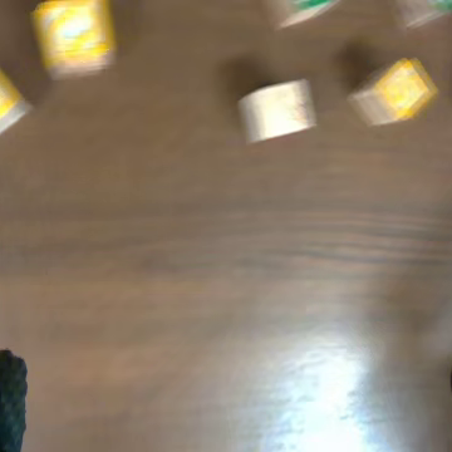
**Question:** Sliding a ruler held flat across the picture from its top edge downward, which of the block seen at (70,20) or the cube seen at (278,112) does the ruler reach first?
**Answer:** the block

**Question:** After mirroring the image top-to-bottom, is the block seen at (70,20) on the right or left side?
**Answer:** left

**Question:** Would light from a torch held at the block seen at (70,20) have to travel left or right across the picture to reach the cube seen at (278,112)?
**Answer:** right

**Question:** Ranked by vertical place in the image, with rank 1 nearest the top edge, which of the cube seen at (278,112) or the block seen at (70,20) has the higher-numbered rank?
**Answer:** the cube

